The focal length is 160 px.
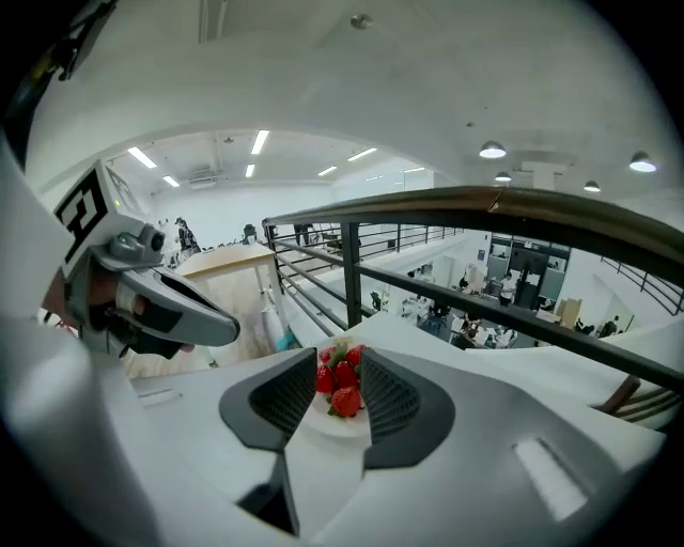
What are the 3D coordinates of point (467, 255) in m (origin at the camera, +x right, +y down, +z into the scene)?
(5.371, -0.642, 5.821)

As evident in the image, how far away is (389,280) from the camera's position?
1.584 feet

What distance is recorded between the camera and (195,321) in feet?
0.317

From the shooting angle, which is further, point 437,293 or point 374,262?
point 374,262

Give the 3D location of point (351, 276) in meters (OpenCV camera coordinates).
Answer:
(0.038, 0.020, 0.625)

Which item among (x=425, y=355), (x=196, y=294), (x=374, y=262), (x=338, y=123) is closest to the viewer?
(x=196, y=294)

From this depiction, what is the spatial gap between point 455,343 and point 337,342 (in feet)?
15.791

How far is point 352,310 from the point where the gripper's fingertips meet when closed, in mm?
595

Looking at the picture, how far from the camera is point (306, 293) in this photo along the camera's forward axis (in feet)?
3.993

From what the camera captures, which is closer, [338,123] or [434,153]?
[338,123]

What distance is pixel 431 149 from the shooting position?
3035 millimetres

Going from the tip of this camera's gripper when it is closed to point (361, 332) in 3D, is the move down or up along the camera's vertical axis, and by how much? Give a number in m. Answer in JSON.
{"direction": "down", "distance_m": 0.058}

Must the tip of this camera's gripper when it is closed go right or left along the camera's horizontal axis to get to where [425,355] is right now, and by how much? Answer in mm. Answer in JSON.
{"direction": "right", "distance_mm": 138}

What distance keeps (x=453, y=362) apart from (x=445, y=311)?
554.1 cm

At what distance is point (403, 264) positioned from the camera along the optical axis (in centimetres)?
331.8

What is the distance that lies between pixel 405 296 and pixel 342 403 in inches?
178.62

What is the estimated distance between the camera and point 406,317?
14.583 ft

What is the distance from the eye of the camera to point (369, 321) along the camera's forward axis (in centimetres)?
30.9

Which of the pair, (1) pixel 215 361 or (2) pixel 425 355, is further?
(1) pixel 215 361

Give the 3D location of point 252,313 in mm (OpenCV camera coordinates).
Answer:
(-1091, 527, 1813)

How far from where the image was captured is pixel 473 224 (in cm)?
24.2

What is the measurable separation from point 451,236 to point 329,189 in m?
5.136

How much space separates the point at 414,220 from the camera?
344mm

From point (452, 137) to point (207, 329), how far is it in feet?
18.719

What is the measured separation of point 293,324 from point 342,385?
4.586 ft

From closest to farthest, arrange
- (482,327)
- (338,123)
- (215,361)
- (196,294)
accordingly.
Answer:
(196,294) → (215,361) → (338,123) → (482,327)

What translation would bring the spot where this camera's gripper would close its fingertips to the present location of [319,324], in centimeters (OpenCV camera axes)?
(-15.5, 33.7, 103.2)
